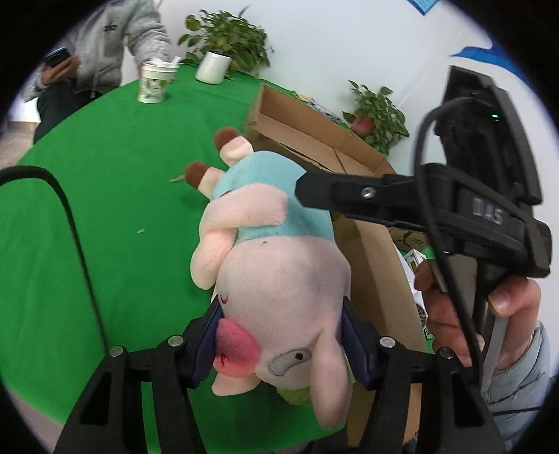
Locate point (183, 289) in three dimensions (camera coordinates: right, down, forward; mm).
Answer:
(-82, 38, 164)

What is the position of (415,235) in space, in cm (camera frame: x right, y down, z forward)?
(28.0, -1.7, 38.8)

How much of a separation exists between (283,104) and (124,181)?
1.514ft

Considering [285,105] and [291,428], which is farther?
[285,105]

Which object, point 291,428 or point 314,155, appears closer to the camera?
point 291,428

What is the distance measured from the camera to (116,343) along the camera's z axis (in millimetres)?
109

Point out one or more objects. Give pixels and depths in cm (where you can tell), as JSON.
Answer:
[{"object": "open cardboard box", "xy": [314, 137], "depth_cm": 57.0}, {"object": "green worktop", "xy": [104, 195], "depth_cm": 16.4}, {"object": "black cable", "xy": [75, 241]}]

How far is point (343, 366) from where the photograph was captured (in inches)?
2.99

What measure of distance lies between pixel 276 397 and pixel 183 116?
0.445 meters

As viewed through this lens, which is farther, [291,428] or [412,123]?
[412,123]

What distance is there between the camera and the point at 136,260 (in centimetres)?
15.4

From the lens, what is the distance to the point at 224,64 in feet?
1.594

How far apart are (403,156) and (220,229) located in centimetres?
128.9

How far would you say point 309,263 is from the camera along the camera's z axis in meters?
0.102

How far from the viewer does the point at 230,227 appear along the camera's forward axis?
0.386ft

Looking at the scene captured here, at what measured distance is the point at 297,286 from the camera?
0.307ft

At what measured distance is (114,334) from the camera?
0.365ft

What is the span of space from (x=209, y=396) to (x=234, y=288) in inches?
3.93
